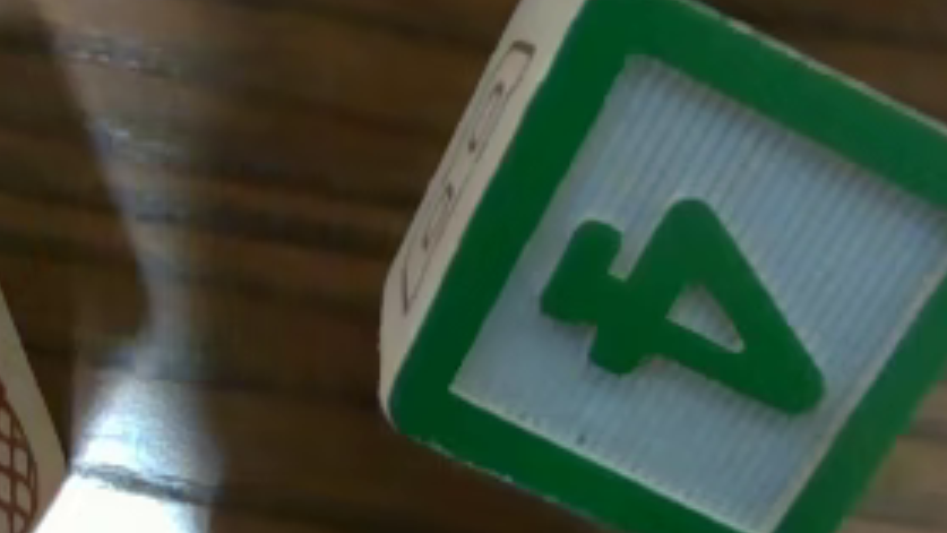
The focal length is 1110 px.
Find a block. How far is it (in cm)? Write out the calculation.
Position in the image: (711, 249)
Edges: (579, 511), (805, 59)
Span in the image = √((805 - 579)² + (511 - 59)²) = 505 px
Physical span ≈ 3.0 cm
Distance from the camera = focal length × physical span / span in the image = 1110 × 3.0 / 505 = 6.6 cm
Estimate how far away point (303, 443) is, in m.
0.102
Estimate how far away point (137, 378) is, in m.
0.101
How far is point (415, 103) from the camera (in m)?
0.093
